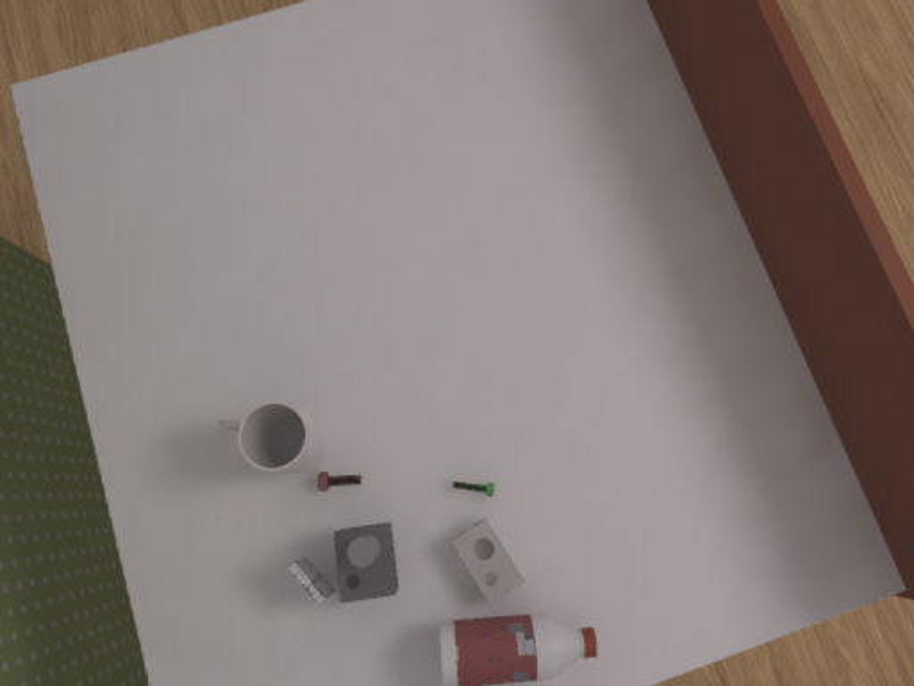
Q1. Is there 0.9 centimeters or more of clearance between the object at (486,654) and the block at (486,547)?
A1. yes

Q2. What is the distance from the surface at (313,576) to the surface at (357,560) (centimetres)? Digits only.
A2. 8.8

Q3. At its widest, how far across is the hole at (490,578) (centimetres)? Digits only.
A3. 1.4

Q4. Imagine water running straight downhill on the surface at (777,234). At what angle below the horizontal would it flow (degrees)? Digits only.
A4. 90

